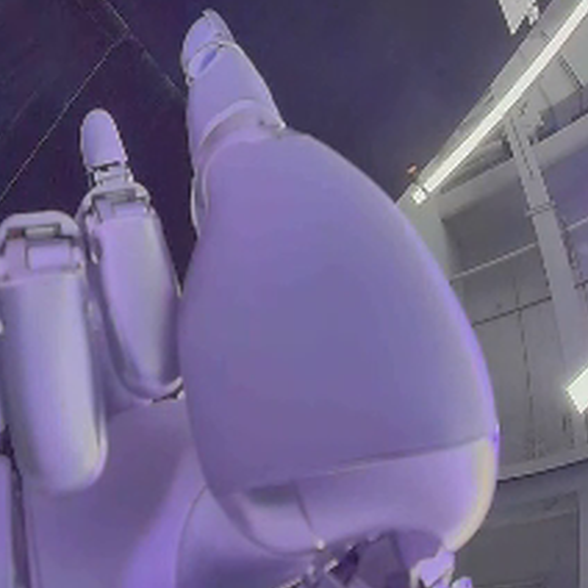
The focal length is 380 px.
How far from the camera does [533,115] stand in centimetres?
262.3

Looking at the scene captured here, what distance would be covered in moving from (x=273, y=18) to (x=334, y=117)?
0.321m

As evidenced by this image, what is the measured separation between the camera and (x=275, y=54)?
98.8 centimetres

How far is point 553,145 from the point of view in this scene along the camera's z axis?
2.629 metres

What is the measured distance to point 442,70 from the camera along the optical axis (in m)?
1.106

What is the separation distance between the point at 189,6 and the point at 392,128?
0.722 meters

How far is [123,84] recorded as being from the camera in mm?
873

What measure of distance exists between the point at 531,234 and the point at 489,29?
6.618 ft

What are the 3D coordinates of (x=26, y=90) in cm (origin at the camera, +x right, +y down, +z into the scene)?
(-60.7, -34.9, 64.7)

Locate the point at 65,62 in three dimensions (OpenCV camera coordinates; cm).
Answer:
(-56.3, -44.3, 72.8)

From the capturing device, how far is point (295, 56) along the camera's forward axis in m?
1.003

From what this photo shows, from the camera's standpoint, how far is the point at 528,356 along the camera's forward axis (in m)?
2.720

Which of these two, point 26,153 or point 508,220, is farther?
point 508,220

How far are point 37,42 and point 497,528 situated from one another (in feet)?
8.431

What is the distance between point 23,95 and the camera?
642 mm

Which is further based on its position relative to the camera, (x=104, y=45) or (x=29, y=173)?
(x=104, y=45)

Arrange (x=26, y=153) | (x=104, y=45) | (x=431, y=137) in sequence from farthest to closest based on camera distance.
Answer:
(x=431, y=137) → (x=104, y=45) → (x=26, y=153)

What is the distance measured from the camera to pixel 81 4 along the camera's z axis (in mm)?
768

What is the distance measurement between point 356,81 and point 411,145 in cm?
28.9

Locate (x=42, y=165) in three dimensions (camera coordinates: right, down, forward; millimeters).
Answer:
(-552, -208, 681)

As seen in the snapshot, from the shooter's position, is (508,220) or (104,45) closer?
(104,45)

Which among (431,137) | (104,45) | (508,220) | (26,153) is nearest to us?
(26,153)

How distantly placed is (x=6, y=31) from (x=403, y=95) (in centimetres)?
116.4
